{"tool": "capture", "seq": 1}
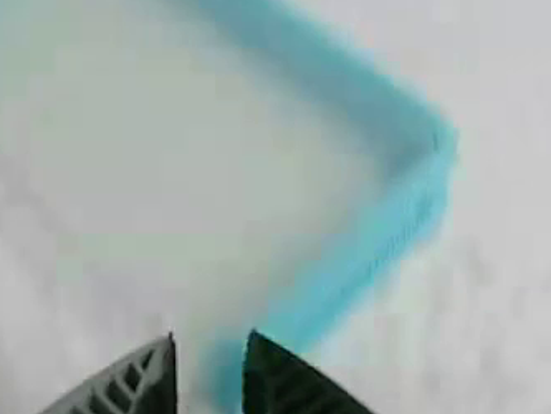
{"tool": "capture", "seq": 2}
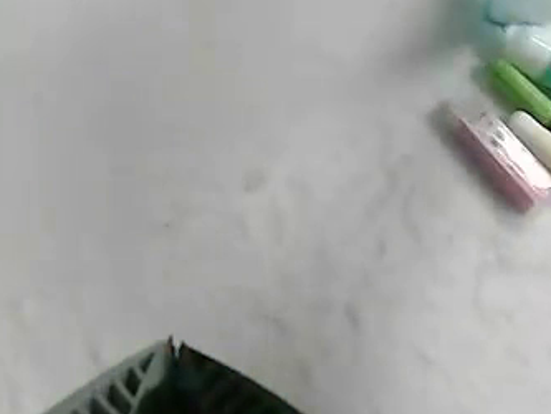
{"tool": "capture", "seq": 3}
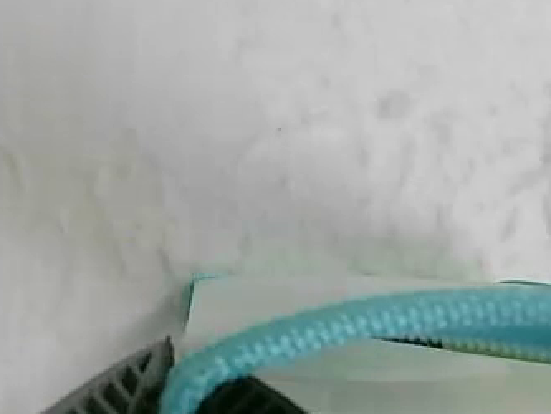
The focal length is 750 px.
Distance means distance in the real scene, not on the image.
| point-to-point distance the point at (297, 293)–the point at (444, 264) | 0.061 metres. |
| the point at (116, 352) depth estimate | 0.284 metres. |
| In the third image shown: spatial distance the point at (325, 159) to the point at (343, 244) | 0.034 metres. |
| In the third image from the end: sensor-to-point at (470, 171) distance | 0.276 metres. |
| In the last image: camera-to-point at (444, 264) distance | 0.304 metres. |
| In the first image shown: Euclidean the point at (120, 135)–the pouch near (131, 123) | 0.007 metres. |
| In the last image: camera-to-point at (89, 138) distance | 0.293 metres. |
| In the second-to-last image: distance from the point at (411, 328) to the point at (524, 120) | 0.112 metres. |
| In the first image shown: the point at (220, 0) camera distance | 0.318 metres. |
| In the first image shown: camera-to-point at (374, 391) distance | 0.225 metres. |
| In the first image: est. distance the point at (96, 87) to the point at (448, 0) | 0.156 metres. |
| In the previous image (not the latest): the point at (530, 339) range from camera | 0.335 metres. |
